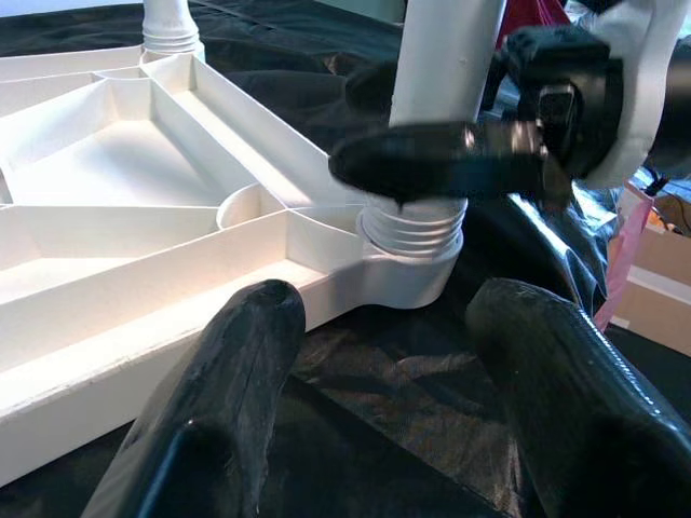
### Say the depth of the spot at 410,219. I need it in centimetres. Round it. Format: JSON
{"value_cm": 19}

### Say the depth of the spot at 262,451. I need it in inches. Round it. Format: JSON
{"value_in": 3}

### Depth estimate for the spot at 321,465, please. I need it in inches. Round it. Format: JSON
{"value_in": 6}

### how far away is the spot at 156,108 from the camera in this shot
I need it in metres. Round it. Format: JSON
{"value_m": 0.30}

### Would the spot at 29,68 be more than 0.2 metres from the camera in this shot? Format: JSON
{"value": true}

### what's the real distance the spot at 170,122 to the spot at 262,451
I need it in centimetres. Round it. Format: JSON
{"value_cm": 27}

